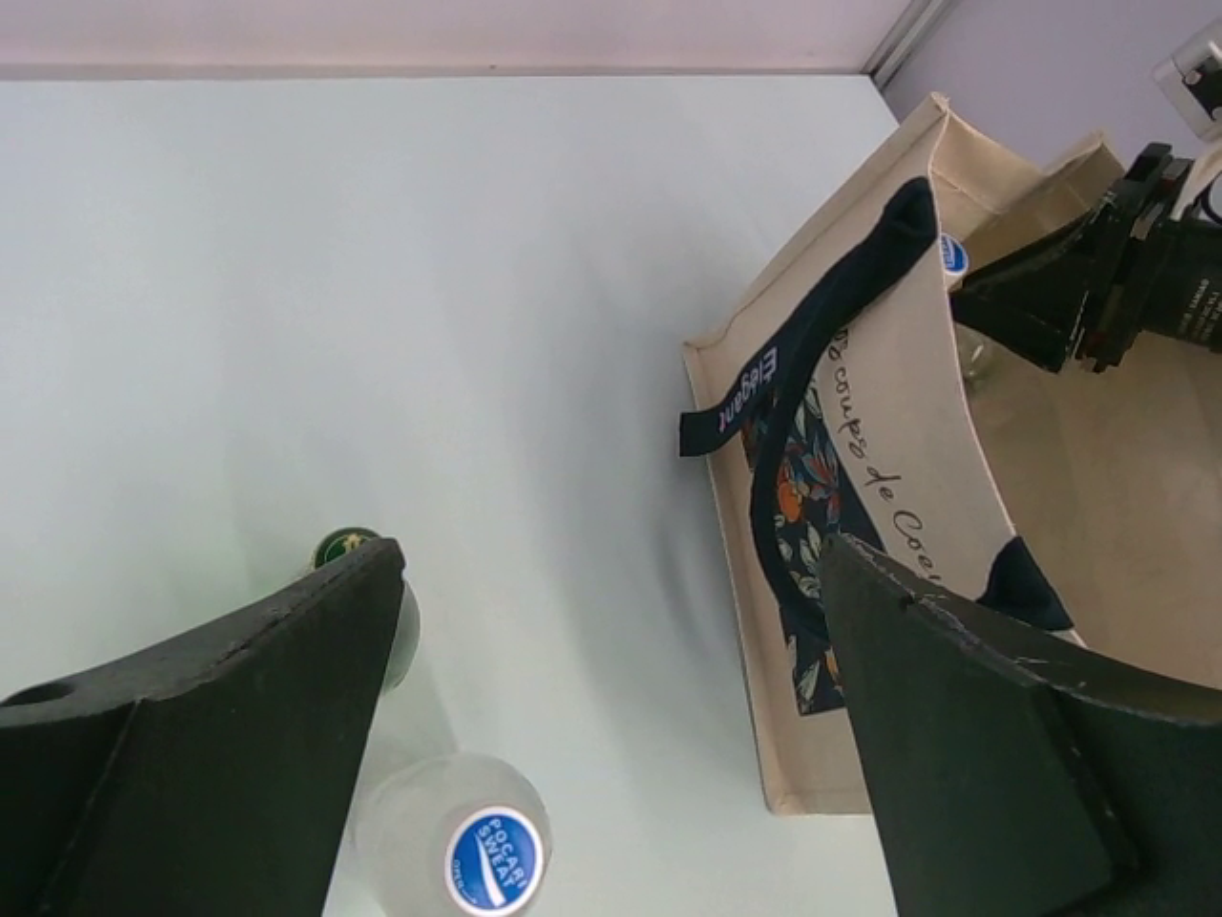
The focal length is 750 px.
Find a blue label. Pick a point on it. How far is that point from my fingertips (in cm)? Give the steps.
Where the fingertips would meet: at (608, 553), depth ≈ 14.9 cm
Blue label: at (493, 864), depth ≈ 21.8 cm
Forward = object depth − fingertip depth = 21.8 − 14.9 = 6.9 cm
Right of the fingertips ≈ -3.5 cm
Down from the fingertips ≈ 10.0 cm
Straight-line distance = √(forward² + right² + down²) = √(6.9² + (-3.5)² + 10.0²) = 12.6 cm
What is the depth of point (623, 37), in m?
0.692
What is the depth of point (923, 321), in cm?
33.0
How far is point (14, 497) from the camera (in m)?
0.389
